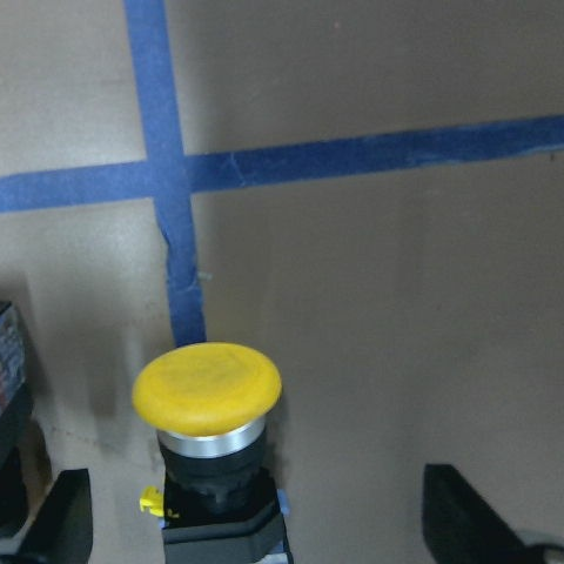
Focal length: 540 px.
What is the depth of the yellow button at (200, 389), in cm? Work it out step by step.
True size: about 3.8 cm
Opposite edges: (133, 394), (280, 384)
Size in the image = sqrt((280 - 133)^2 + (394 - 384)^2) = 147 px
Distance from the camera = focal length * true size / size in the image = 540 * 3.8 / 147 = 14.0 cm
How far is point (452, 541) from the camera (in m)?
0.13
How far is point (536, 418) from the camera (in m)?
0.17
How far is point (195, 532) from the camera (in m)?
0.15
